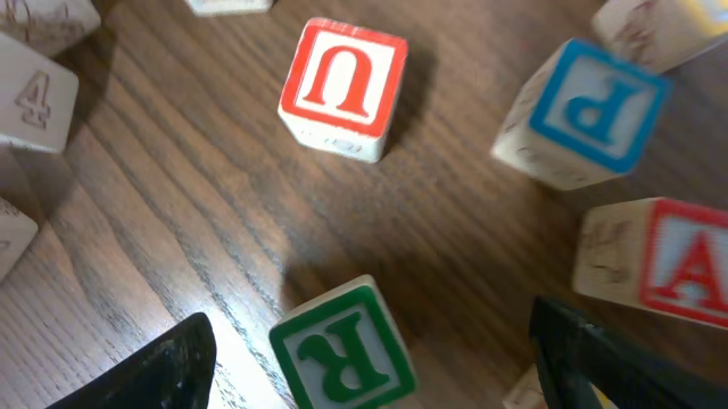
Work out how far point (x=529, y=143) is from the camera's viewpoint.
It's roughly 0.106m from the lens.

Can you estimate how far point (x=507, y=243) is from point (x=100, y=60)?
About 0.163m.

What's the 3D distance point (x=222, y=225) to point (x=529, y=143)?
They're about 0.103m apart.

Tell me how far it is between point (x=545, y=216) and point (x=538, y=316).
About 0.045m apart.

From this vantage point, how far off is point (x=545, y=216)?
About 0.125m from the camera.

Could you check which is nearer to the camera, point (x=538, y=316) or point (x=222, y=225)?
Point (x=538, y=316), it seems.

